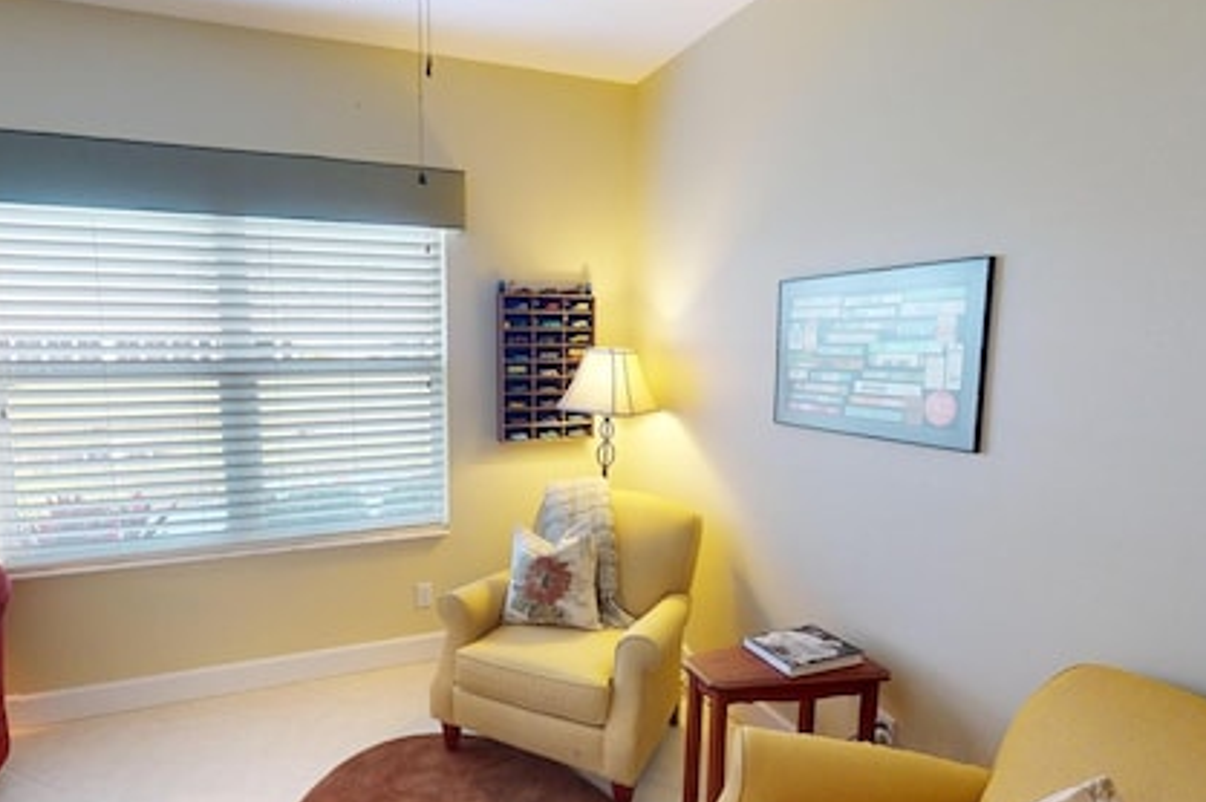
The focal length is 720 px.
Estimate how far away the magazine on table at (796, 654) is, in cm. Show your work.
Opposite edges: (743, 640), (864, 659)
Actual size ≈ 33.5 cm
Size in pixels = √((864 − 743)² + (659 − 640)²) = 122 px
Distance from the camera = focal length × actual size / size in pixels = 720 × 33.5 / 122 = 197.7 cm
